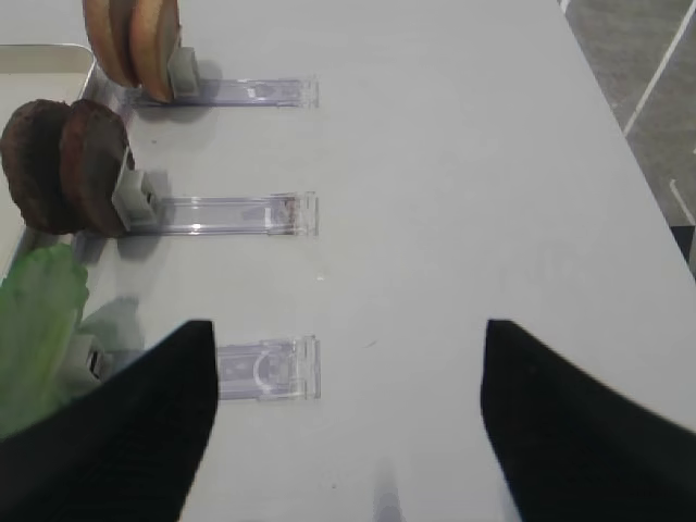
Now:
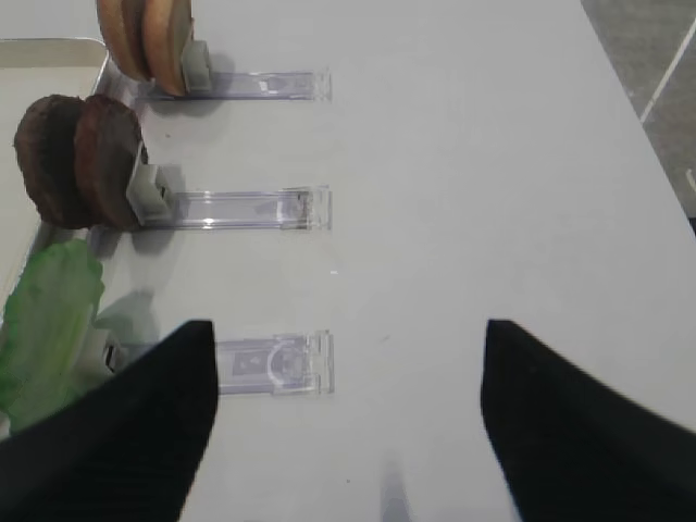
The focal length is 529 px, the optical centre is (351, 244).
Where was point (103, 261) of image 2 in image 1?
[88, 267]
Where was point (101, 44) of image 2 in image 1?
[88, 50]
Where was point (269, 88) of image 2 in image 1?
[256, 95]
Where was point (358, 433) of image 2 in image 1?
[345, 438]
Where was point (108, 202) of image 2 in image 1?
[93, 207]
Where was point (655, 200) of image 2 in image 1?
[637, 207]
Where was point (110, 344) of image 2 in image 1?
[94, 349]
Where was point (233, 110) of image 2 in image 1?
[220, 116]
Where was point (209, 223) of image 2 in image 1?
[196, 229]
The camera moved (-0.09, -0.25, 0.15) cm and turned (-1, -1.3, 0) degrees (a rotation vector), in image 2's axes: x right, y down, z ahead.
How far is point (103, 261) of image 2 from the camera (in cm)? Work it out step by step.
Match in image 1: (88, 267)
Lens distortion: small
Without the rotation = (88, 267) rotated by (1, 1.3, 0) degrees = (103, 258)
Disparity in y = 258 - 261 = -3 px, too small to triangulate
Depth by eye ≈ 38.0 cm
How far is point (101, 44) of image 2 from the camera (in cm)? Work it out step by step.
Match in image 1: (88, 50)
Lens distortion: small
Without the rotation = (88, 50) rotated by (1, 1.3, 0) degrees = (101, 42)
Disparity in y = 42 - 44 = -2 px, too small to triangulate
Depth by eye ≈ 48.8 cm
